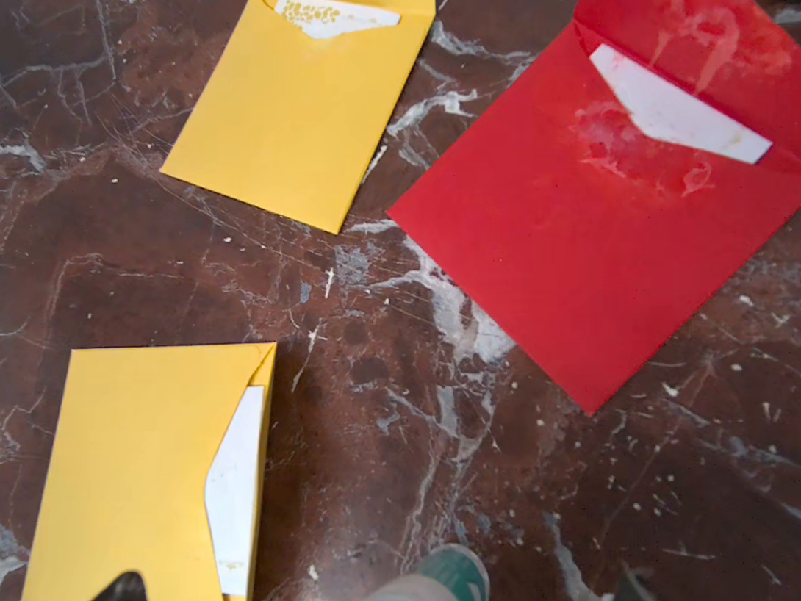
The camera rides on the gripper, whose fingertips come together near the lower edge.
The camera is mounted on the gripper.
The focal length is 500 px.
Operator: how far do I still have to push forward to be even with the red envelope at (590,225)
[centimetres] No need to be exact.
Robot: Close to 12 centimetres.
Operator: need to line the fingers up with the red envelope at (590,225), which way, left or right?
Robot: I'm going with right.
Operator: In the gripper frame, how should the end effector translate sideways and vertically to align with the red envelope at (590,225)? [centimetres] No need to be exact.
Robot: Move 8 centimetres right and 3 centimetres up.
